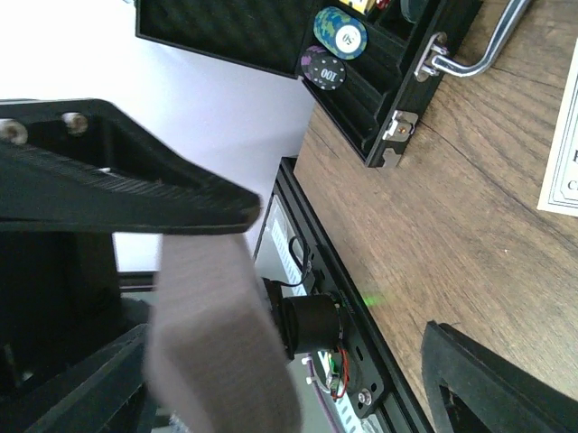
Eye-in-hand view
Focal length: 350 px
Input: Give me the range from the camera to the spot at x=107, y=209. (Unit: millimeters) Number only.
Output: 79
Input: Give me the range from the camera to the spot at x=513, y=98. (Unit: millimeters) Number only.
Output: 225
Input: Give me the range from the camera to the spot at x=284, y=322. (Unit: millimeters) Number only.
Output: 372
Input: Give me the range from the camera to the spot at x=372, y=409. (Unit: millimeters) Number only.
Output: 345
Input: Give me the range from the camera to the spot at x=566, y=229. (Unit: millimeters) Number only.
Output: 195
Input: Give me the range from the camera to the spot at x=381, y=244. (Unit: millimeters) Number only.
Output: 351
